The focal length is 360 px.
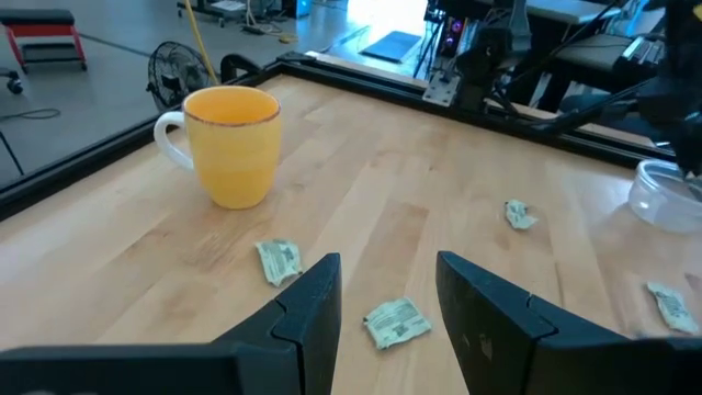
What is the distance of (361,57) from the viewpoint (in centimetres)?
353.1

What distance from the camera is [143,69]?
288.1 centimetres

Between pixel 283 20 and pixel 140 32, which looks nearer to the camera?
pixel 140 32

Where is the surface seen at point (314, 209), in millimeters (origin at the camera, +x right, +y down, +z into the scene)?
(-43, 8, 384)

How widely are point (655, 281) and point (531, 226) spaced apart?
0.425 feet

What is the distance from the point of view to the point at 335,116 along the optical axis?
57.8 centimetres

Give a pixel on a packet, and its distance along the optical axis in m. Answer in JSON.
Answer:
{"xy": [396, 323], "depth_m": 0.278}

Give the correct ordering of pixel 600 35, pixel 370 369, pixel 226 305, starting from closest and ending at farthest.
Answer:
pixel 370 369
pixel 226 305
pixel 600 35

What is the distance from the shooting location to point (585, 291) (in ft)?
1.12

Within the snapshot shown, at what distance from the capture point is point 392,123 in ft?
1.92

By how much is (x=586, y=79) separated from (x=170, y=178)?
103.1cm

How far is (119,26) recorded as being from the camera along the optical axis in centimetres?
367.2

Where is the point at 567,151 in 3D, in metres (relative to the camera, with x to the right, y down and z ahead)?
(0.360, -0.083, 0.593)

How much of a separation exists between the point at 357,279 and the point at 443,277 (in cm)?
22.2

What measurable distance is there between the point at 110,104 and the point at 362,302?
271.3 cm

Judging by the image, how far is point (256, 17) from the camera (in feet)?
14.59

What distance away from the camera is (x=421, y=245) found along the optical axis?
363 mm

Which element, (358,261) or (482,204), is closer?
(358,261)
